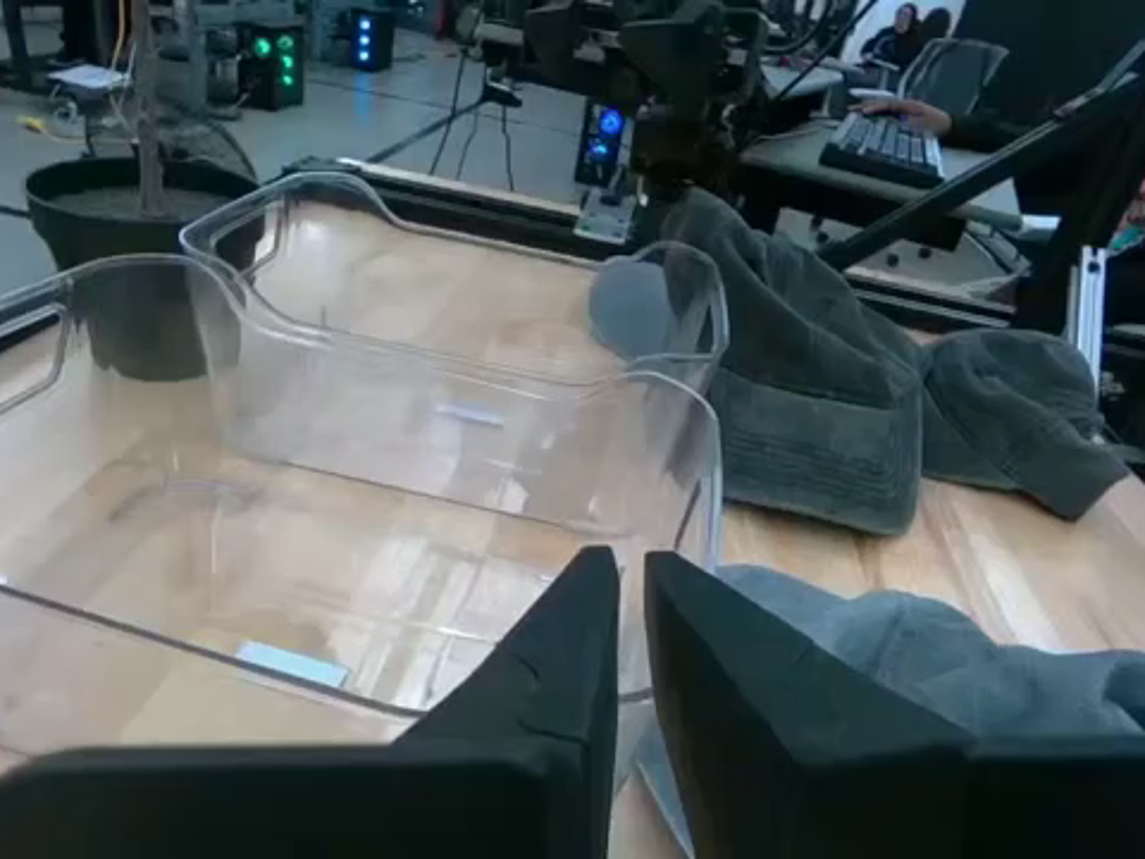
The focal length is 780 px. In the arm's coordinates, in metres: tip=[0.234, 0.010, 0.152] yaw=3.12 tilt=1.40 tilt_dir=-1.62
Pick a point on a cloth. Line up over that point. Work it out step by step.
Cloth: pixel (857, 409)
Going straight down, the gripper lands: below the picture
Gap right in the picture ≈ 0.175 m
Gap up in the picture ≈ 0.286 m
Picture right, in the arm's axes = (cos(yaw), sin(yaw)) = (cos(3.12), sin(3.12)) = (-1.000, 0.022)
Picture up, in the arm's axes = (-sin(yaw), cos(yaw)) = (-0.022, -1.000)
Move = gap right × picture right + gap up × picture up = 0.175 × (-1.000, 0.022) + 0.286 × (-0.022, -1.000) = (-0.181, -0.282) m
Goal = tip + move = (0.234, 0.010) + (-0.181, -0.282) = (0.053, -0.272) m
Distance to move = √((-0.181)² + (-0.282)²) = 0.335 m
Lined up before moving (within 0.02 m)? 0.335 ≥ 0.02, so no
